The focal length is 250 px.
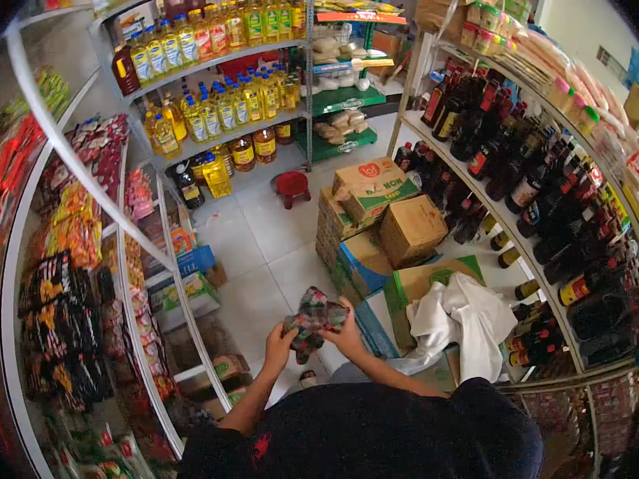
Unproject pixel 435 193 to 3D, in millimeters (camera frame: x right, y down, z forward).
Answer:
(516, -206, 1000)

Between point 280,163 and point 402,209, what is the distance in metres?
1.141

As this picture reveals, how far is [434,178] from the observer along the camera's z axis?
1.005m

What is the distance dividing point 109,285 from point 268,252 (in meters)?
0.974

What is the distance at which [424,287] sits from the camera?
742 millimetres

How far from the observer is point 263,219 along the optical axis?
1.622 meters

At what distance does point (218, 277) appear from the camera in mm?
1397

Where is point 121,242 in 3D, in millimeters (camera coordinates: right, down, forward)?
(-581, 6, 550)

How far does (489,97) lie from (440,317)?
0.740 m

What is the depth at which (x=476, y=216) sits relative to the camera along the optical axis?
3.308 ft

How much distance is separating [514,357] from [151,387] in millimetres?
1275

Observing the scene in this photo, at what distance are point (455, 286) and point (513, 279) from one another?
0.648 metres

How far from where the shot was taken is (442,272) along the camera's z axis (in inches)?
29.34

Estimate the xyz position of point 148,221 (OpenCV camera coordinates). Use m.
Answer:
(-1.069, -0.113, 1.266)

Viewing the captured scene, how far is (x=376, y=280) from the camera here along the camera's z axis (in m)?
0.888

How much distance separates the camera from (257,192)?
1713 mm

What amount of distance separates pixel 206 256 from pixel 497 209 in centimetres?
132.1

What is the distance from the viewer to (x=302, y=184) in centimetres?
166.9
